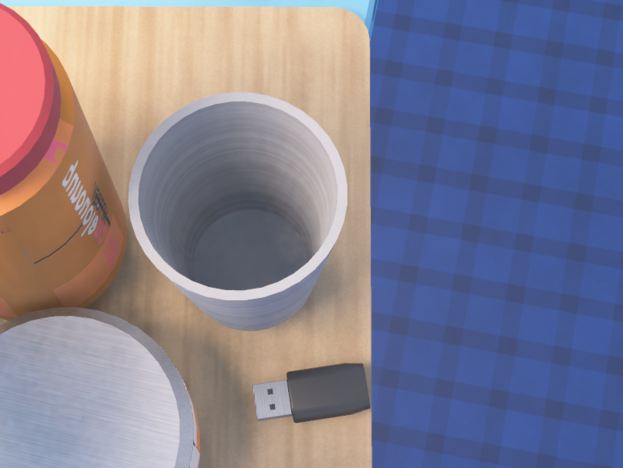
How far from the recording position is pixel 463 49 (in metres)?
1.252

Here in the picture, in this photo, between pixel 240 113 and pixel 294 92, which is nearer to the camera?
pixel 240 113

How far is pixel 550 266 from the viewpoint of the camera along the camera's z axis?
119.4cm

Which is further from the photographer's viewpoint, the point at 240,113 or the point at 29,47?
the point at 240,113

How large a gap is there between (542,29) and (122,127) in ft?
2.580

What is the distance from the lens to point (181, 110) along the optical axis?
44.6 centimetres

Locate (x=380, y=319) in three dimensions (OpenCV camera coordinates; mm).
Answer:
(56, 69, 1182)

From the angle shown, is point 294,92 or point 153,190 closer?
point 153,190

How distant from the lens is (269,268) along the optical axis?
510 millimetres

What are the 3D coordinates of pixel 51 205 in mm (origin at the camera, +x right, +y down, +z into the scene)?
(-74, -8, 412)

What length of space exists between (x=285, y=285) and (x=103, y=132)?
132 millimetres

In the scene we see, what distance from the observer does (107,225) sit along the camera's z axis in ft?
1.547

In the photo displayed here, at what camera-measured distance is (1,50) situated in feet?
1.273

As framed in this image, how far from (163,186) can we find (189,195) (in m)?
0.024

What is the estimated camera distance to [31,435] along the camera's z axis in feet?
1.515

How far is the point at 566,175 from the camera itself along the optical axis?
1.217 metres

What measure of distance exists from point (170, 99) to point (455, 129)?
719 millimetres
